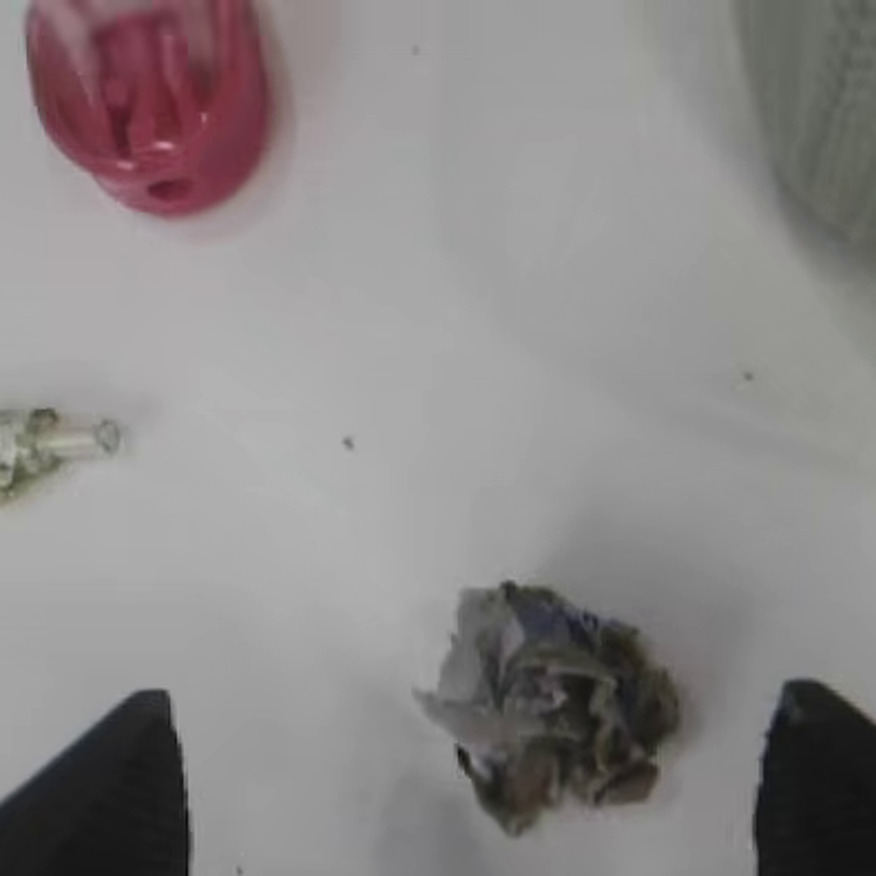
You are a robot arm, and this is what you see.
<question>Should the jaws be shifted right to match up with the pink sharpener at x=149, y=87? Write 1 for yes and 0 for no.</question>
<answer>0</answer>
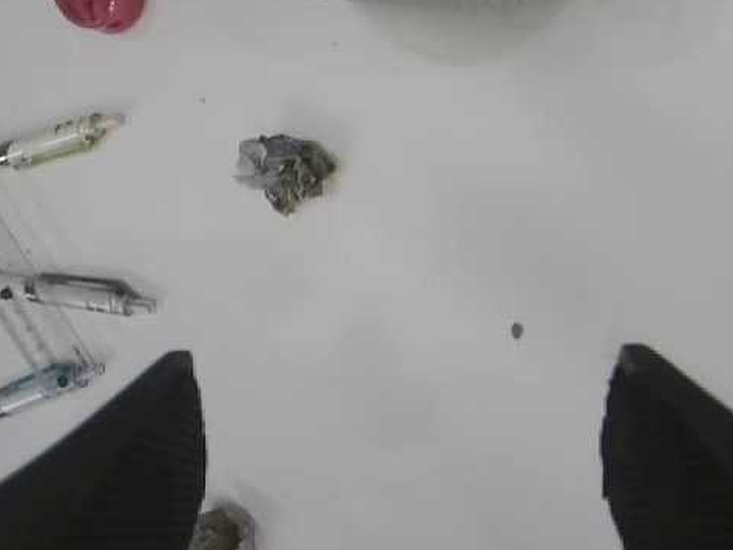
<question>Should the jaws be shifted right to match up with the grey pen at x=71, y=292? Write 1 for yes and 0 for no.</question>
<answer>0</answer>
